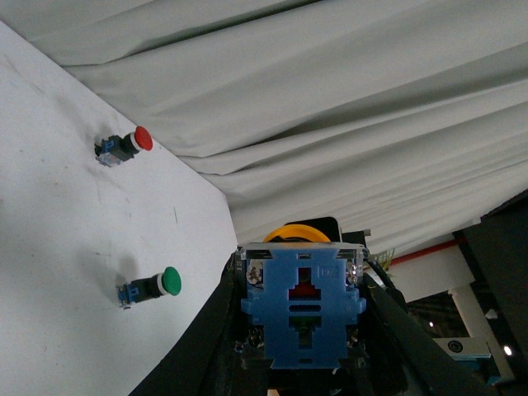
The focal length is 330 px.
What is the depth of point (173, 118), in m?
0.608
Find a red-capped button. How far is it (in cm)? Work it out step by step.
Position in the image: (143, 139)
Edge pixels: (136, 128), (150, 149)
Span in the image = √((150 - 136)² + (149 - 128)²) = 25 px
Real span ≈ 3.5 cm
Depth = focal length × real span / span in the image = 330 × 3.5 / 25 = 46.2 cm
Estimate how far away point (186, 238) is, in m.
0.663
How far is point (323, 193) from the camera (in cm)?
103.6
